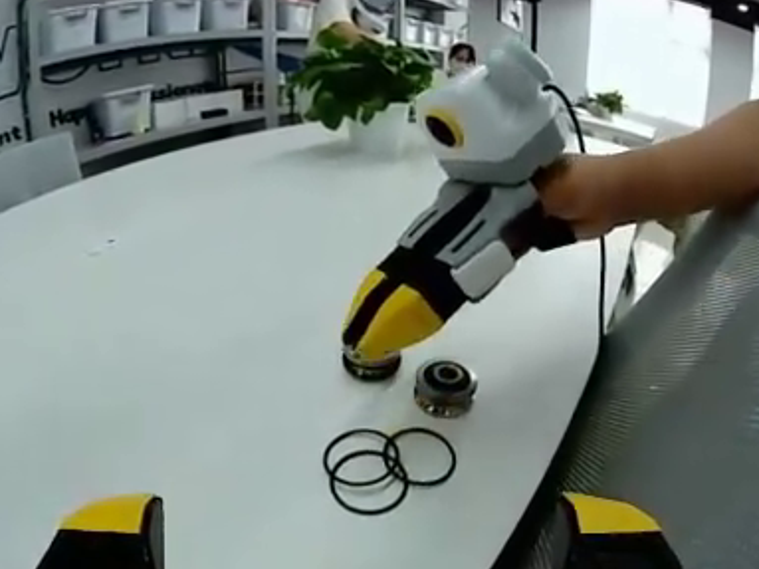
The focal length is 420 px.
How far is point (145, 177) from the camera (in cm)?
83.6
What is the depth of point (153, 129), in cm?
200.2
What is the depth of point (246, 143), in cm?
110.1
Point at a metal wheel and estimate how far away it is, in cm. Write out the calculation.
Location: (444, 385)
Edges: (415, 389), (476, 389)
Size in pixels = 476 - 415 = 61 px
Real size ≈ 4.0 cm
Depth = focal length · real size / size in pixels = 420 · 4.0 / 61 = 27.5 cm
